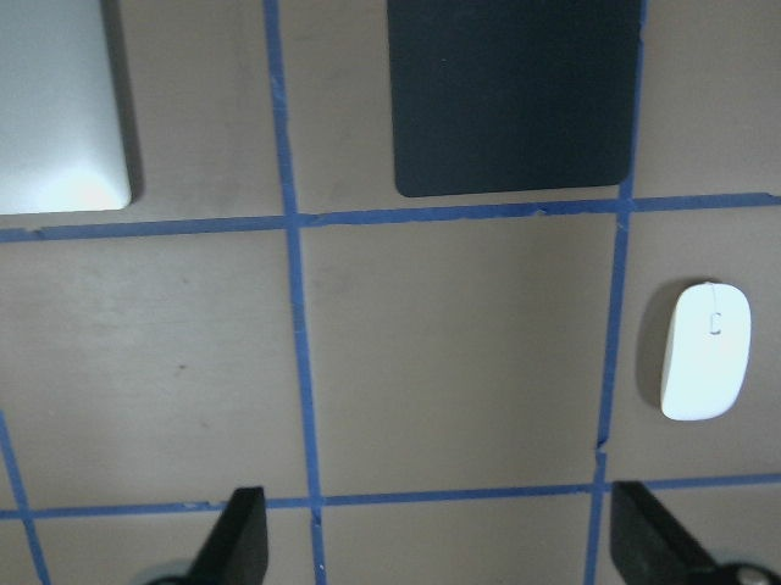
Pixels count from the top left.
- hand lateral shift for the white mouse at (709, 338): right by 20.4 cm
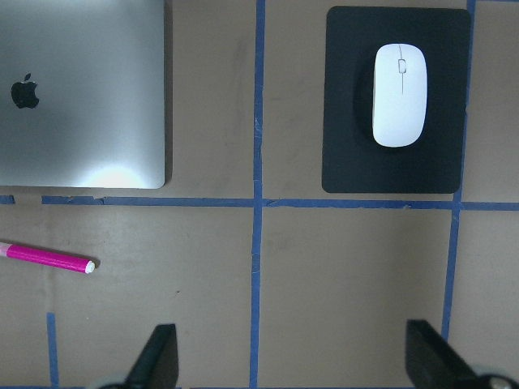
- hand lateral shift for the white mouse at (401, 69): right by 13.7 cm
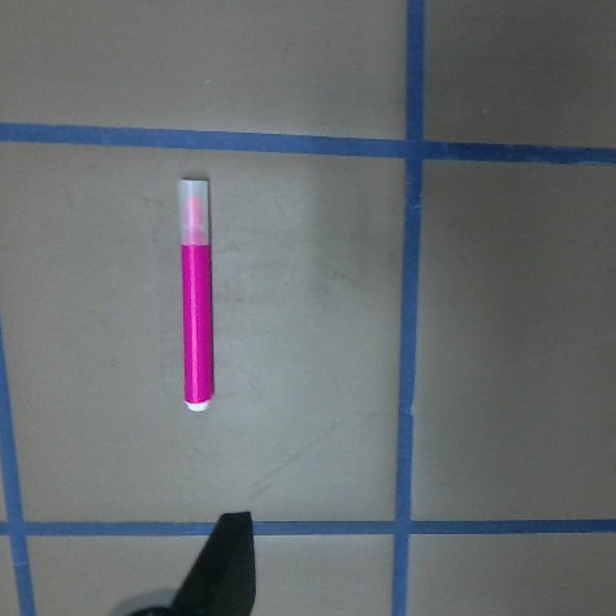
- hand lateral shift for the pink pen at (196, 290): left by 12.3 cm
